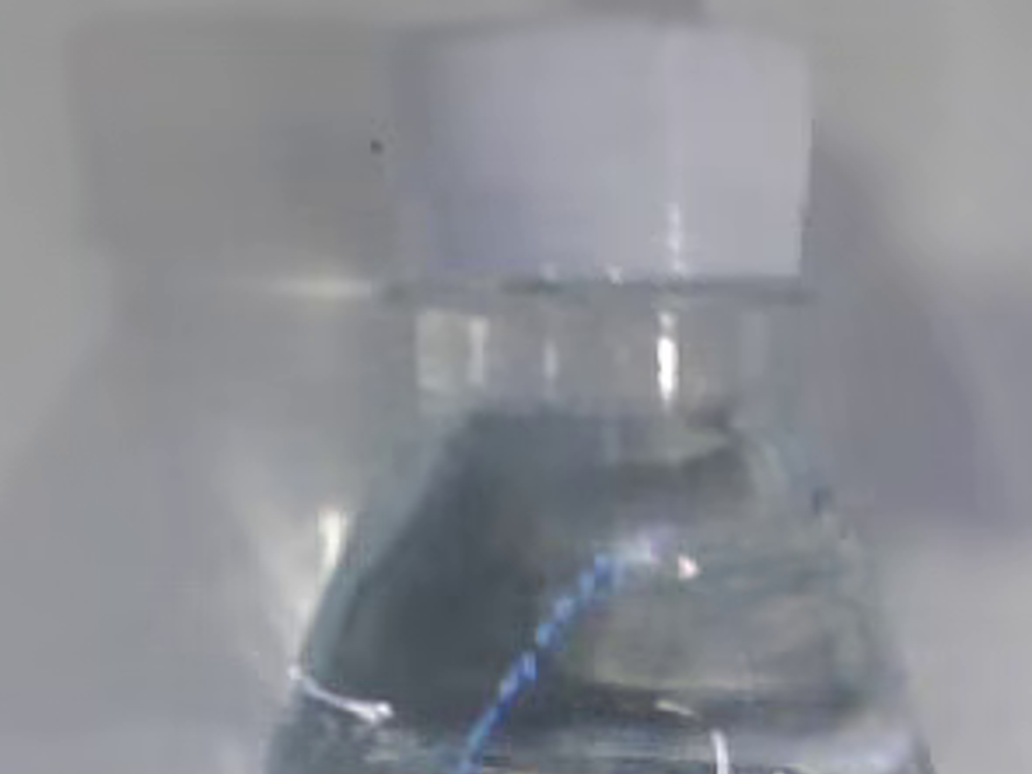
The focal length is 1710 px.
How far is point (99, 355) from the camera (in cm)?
16.3
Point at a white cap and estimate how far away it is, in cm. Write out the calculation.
Location: (568, 148)
Edge pixels: (390, 148), (806, 148)
Span in pixels = 806 − 390 = 416 px
Real span ≈ 3.8 cm
Depth = focal length × real span / span in pixels = 1710 × 3.8 / 416 = 15.6 cm
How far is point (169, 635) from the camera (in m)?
0.17
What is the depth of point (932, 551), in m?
0.17
